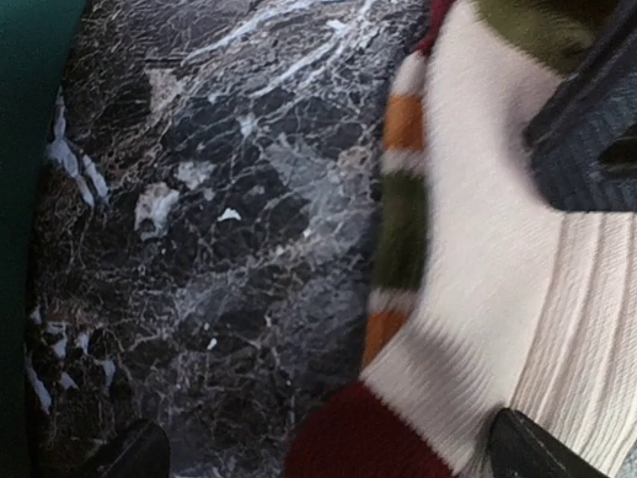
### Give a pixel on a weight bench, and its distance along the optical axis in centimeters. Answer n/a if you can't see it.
n/a

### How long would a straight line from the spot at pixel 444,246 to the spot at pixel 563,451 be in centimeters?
5.3 centimetres.

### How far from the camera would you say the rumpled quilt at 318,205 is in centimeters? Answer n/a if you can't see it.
n/a

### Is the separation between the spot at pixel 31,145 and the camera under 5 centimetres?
No.

